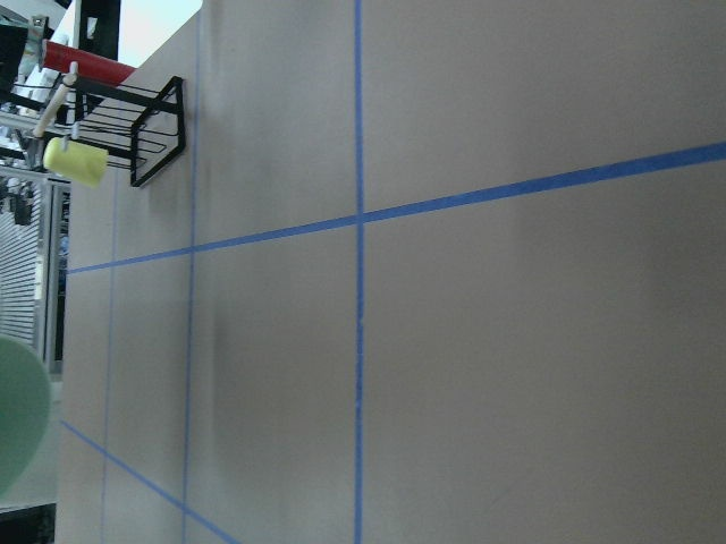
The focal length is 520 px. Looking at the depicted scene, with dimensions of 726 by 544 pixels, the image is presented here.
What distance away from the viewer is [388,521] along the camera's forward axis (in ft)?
1.575

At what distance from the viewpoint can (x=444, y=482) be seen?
0.443m

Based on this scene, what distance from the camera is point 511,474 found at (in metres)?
0.401

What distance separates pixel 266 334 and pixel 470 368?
0.289m

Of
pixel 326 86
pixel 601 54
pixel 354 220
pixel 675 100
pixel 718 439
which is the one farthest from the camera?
pixel 326 86

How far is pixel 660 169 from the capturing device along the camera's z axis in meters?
0.331

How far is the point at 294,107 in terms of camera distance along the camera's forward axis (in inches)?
24.83

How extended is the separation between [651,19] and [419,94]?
0.199m

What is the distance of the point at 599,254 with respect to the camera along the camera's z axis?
0.358 m

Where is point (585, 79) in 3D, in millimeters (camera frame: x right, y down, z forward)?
(159, -136, 374)

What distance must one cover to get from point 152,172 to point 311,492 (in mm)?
634

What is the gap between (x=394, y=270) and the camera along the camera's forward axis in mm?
500

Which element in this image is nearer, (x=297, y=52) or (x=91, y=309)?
(x=297, y=52)

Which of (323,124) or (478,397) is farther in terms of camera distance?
(323,124)

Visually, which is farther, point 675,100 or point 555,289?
point 555,289

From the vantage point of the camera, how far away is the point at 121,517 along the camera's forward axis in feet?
3.041

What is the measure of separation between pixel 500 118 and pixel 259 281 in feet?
1.187

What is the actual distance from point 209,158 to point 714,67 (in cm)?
63.8

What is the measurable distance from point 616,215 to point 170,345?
0.703m

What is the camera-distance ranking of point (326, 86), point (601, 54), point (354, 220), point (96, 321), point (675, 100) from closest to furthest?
point (675, 100) < point (601, 54) < point (354, 220) < point (326, 86) < point (96, 321)

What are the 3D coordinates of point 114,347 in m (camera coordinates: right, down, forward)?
(-0.496, 0.154, 1.040)

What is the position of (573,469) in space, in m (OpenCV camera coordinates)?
(0.147, 0.140, 0.365)

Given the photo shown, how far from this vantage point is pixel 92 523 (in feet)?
3.240
